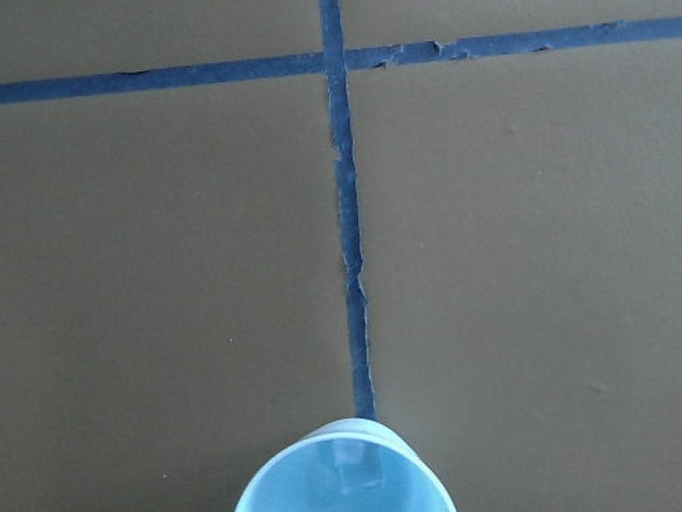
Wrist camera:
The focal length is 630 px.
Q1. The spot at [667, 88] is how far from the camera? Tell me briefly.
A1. 0.293 m from the camera.

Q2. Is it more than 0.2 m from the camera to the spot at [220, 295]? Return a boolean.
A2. true

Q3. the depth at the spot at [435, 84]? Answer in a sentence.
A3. It's roughly 0.299 m from the lens.

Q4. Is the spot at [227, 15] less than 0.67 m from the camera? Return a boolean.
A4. true

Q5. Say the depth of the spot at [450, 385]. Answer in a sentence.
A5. The spot at [450, 385] sits about 0.290 m away.

